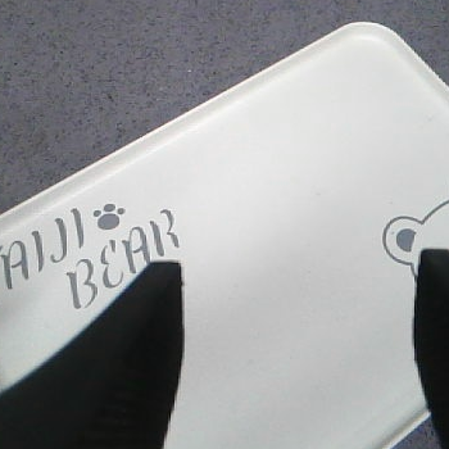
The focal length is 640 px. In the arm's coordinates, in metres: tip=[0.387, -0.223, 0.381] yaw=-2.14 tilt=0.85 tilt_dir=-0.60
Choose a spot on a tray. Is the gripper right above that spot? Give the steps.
Tray: at (300, 189)
Where the gripper would land: (267, 412)
Error right in the image: about 0.022 m
Error up in the image: about 0.146 m
Image right, in the arm's axes = (cos(yaw), sin(yaw)) = (cos(-2.14), sin(-2.14)) = (-0.539, -0.842)
Image up, in the arm's axes = (-sin(yaw), cos(yaw)) = (0.842, -0.539)
Move = error right * image right + error up * image up = 0.022 * (-0.539, -0.842) + 0.146 * (0.842, -0.539) = (0.111, -0.097) m
Target = tip + move = (0.387, -0.223) + (0.111, -0.097) = (0.498, -0.320) m
Length of the move = sqrt(0.111^2 + (-0.097)^2) = 0.147 m
Lined up (within 0.02 m)? 0.147 >= 0.02, so no
